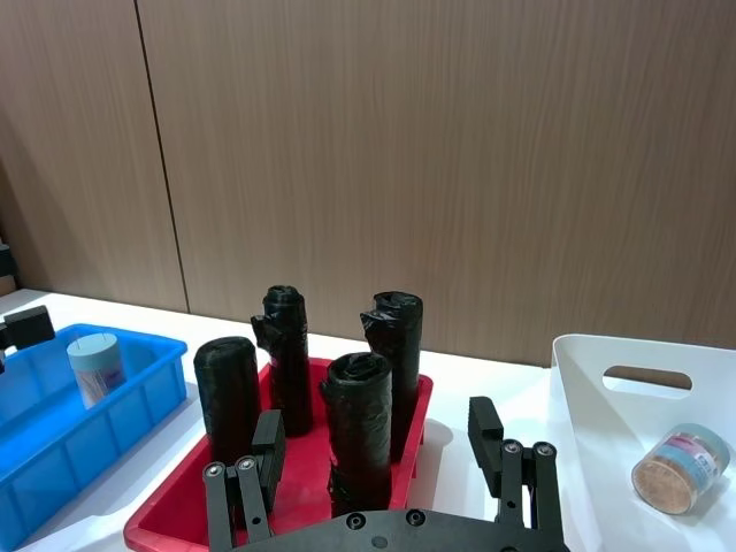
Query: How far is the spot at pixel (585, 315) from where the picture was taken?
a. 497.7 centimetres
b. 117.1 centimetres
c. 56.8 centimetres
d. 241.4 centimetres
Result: c
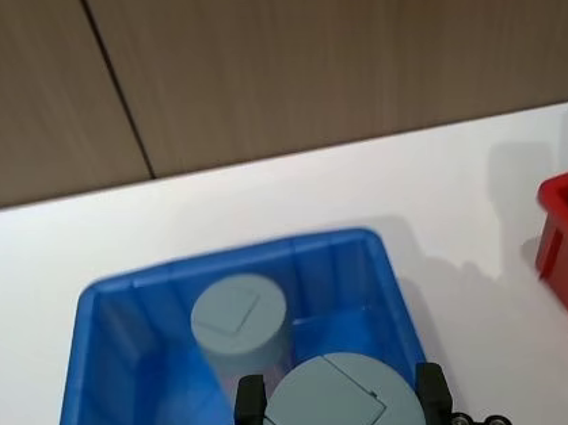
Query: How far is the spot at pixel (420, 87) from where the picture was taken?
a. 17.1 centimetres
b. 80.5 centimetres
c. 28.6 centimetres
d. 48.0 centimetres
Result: d
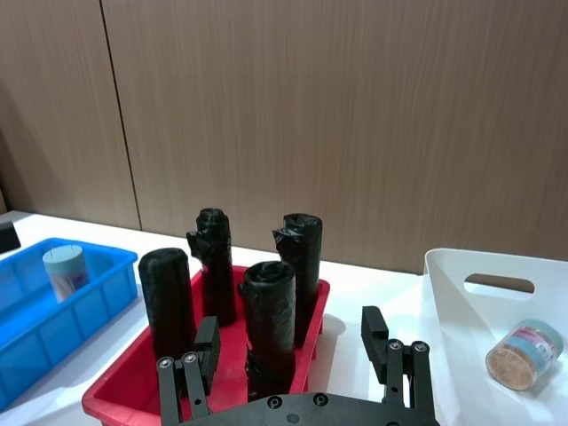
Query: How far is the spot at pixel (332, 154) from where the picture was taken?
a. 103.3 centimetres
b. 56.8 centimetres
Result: b
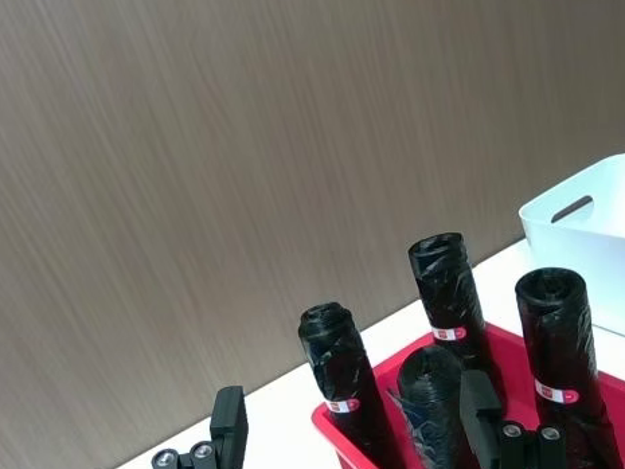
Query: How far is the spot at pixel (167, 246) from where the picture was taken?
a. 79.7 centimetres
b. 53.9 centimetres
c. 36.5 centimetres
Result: b
